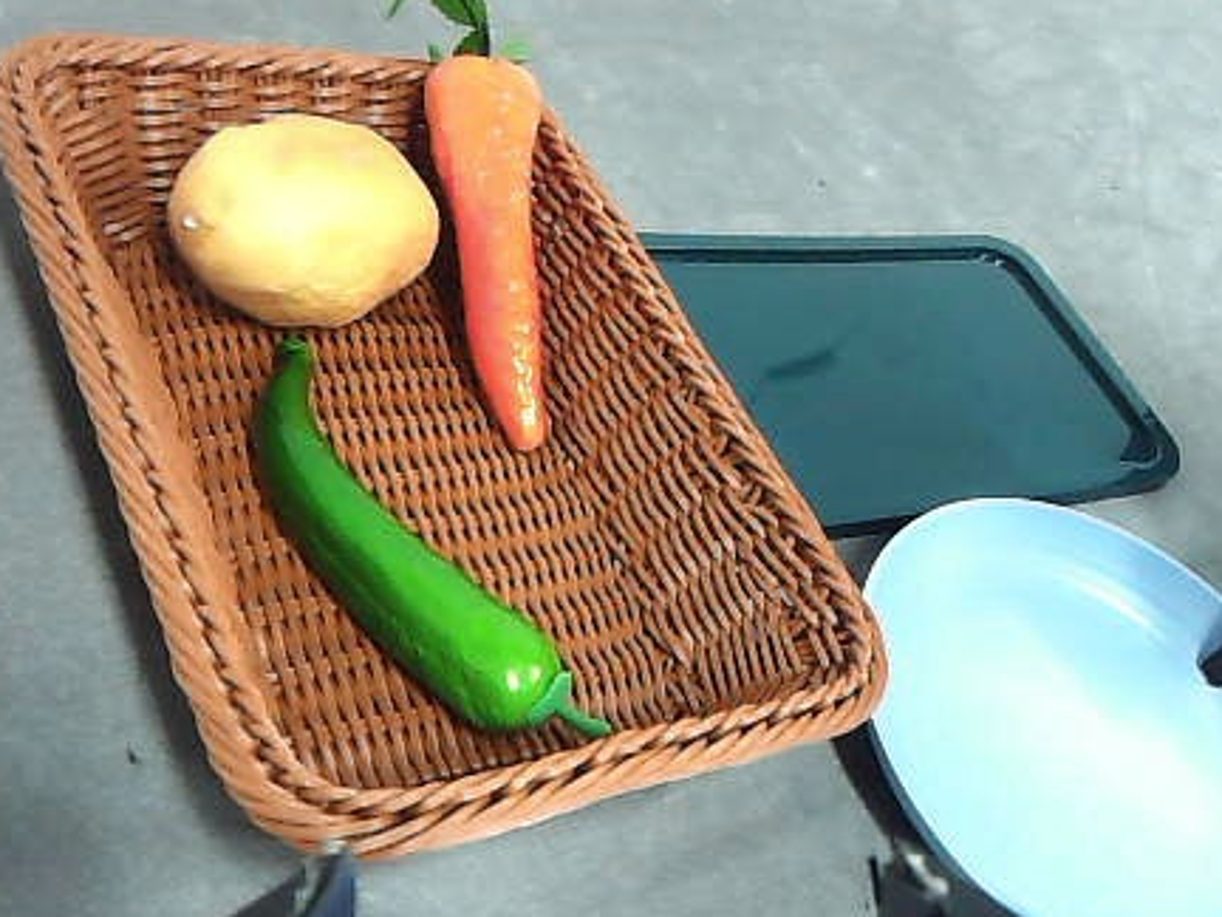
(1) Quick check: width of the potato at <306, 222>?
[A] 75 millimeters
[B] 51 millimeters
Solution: A
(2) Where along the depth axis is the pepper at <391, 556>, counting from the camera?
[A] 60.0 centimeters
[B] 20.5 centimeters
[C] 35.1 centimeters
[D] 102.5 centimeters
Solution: C
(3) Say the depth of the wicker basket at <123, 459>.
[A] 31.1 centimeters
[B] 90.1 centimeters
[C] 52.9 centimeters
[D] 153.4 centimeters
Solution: A
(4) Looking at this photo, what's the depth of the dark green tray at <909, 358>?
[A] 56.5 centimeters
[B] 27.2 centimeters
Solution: A
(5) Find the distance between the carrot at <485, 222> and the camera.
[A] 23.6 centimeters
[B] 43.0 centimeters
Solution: B
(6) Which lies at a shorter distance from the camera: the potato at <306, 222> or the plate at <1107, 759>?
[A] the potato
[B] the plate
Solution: A
